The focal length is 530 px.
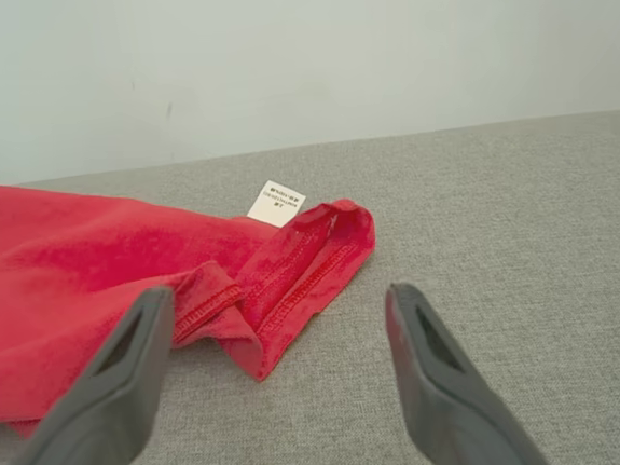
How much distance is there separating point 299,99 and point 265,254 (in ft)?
1.32

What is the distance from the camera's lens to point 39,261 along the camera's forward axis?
0.25 meters

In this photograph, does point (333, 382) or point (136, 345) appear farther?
point (333, 382)

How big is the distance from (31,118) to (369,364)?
22.07 inches

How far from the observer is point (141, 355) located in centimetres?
8.8

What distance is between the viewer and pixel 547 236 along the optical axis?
28.9 centimetres

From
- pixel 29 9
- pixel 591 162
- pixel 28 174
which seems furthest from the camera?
pixel 28 174

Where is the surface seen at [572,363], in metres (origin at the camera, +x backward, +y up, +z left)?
(-0.215, -0.053, -0.106)

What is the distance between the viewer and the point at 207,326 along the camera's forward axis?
0.681 feet

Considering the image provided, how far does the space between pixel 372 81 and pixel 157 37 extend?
0.795 ft

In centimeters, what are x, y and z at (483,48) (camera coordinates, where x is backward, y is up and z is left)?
(-59.7, 20.5, -19.2)

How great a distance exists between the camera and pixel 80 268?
0.25 meters

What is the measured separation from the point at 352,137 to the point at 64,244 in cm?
43.7

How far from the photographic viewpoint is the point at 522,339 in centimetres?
22.8

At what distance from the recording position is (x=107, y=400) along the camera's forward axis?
0.256 ft

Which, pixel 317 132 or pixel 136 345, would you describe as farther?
pixel 317 132

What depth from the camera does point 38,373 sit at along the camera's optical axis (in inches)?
7.51

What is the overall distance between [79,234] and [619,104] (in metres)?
0.63

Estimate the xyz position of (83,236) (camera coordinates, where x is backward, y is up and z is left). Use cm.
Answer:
(-26.0, -0.2, 11.2)

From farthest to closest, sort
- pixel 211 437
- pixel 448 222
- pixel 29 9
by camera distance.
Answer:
1. pixel 29 9
2. pixel 448 222
3. pixel 211 437

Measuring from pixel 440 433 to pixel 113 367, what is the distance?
0.05 metres

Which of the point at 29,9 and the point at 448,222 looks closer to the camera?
the point at 448,222

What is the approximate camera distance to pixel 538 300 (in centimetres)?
24.6
